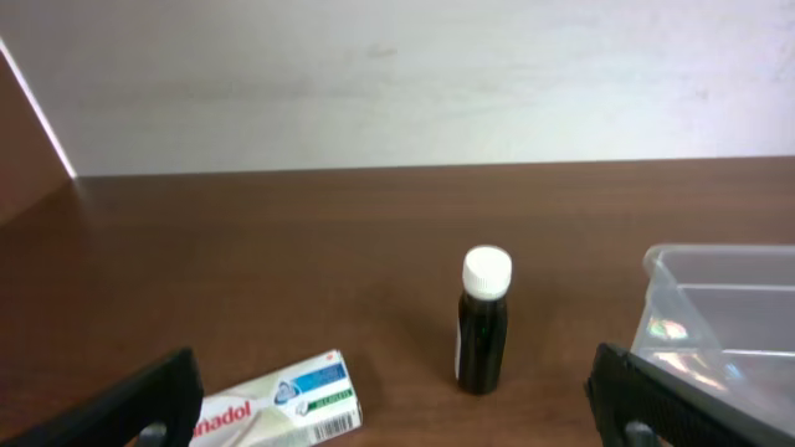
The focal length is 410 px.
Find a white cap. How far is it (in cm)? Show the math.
Position in the image: (487, 261)
Edge pixels: (486, 246), (486, 299)
Size in pixels = 299 − 246 = 53 px
True size ≈ 3.5 cm
Depth = focal length × true size / size in pixels = 410 × 3.5 / 53 = 27.1 cm
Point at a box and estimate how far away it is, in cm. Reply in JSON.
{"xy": [291, 409], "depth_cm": 26.5}
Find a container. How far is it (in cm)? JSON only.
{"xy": [743, 311], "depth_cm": 29.9}
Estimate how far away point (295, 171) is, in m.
0.640
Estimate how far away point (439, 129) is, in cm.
60.7
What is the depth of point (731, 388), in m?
0.285
